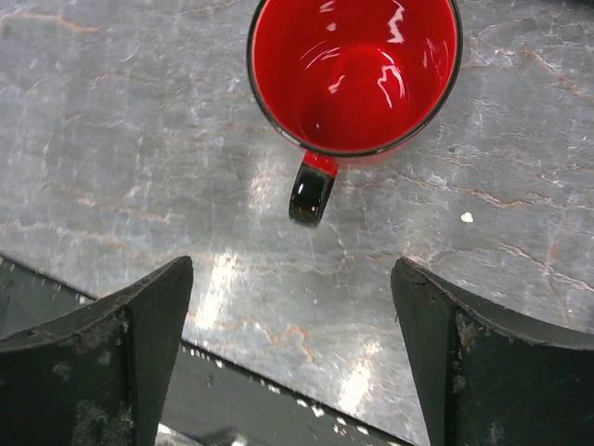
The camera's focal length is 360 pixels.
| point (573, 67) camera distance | 21.3 cm |
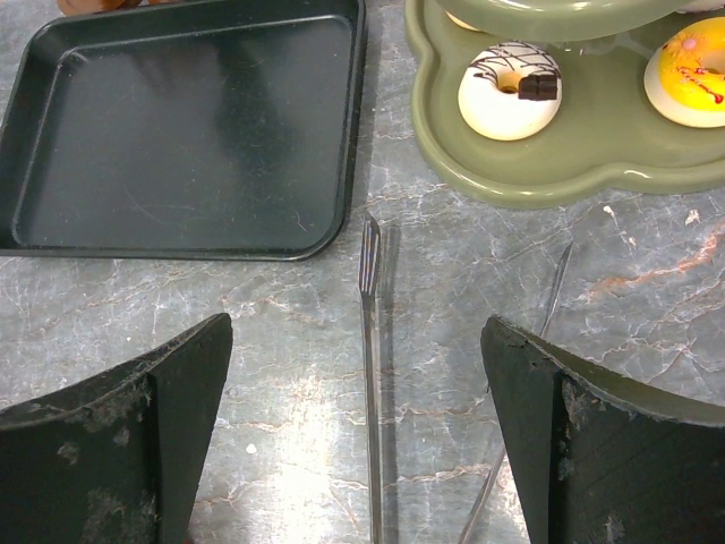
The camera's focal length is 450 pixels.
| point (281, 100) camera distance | 37.3 cm |
